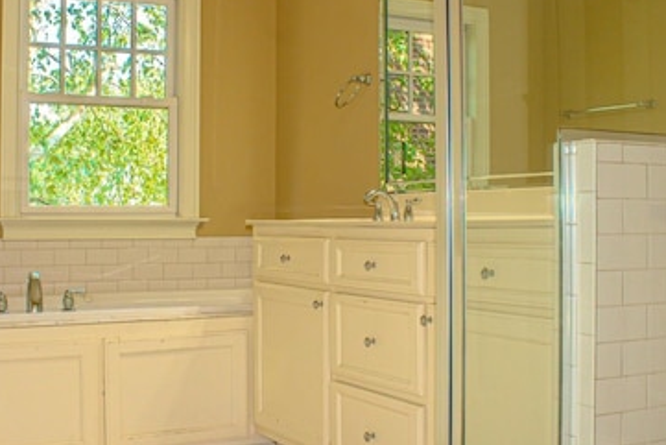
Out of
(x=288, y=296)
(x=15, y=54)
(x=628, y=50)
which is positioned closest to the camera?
(x=628, y=50)

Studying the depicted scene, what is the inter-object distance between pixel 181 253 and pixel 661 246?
9.93ft

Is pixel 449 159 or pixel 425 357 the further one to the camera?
pixel 425 357

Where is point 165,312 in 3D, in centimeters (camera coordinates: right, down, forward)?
(-66, 36, 387)

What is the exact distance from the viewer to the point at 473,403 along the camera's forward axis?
2.05 m

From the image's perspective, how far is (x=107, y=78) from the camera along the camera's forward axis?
4.67m

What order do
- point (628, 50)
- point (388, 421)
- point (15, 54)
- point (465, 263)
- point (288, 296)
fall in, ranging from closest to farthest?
point (465, 263) → point (628, 50) → point (388, 421) → point (288, 296) → point (15, 54)

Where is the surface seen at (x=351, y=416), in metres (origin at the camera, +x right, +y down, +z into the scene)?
(0.06, 0.63, 3.19)

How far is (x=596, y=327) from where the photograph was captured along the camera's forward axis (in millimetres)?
2121

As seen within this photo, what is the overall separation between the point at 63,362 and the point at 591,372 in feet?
7.25

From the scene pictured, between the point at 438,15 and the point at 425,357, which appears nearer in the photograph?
the point at 438,15

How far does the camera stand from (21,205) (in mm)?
4399

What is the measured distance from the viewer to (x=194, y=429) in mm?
3900

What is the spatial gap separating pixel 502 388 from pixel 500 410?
0.05 m

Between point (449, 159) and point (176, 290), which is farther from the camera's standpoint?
point (176, 290)

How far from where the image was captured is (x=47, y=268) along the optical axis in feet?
14.6

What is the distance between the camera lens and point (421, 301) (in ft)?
9.36

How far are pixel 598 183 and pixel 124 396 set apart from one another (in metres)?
2.26

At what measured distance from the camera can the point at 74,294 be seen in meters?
4.36

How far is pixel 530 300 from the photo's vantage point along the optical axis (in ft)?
7.10

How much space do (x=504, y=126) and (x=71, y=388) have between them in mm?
2097

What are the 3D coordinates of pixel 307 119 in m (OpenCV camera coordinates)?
(-0.12, -0.49, 4.71)

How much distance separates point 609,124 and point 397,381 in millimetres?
1054
